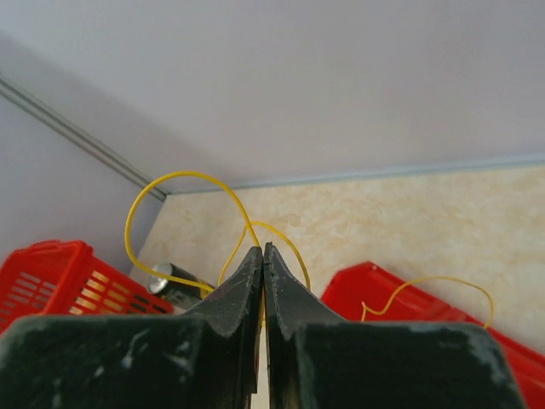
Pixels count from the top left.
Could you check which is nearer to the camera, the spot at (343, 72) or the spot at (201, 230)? The spot at (343, 72).
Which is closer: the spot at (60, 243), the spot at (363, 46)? The spot at (363, 46).
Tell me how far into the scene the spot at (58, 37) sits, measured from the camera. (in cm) About 53.1 centimeters.
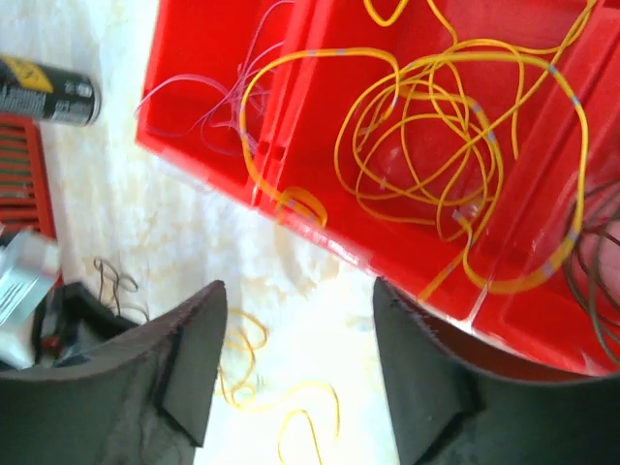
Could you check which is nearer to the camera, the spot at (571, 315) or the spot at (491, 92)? The spot at (571, 315).
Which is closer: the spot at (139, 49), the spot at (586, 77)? The spot at (586, 77).
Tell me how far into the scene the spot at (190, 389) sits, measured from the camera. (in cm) About 10.5 centimeters.
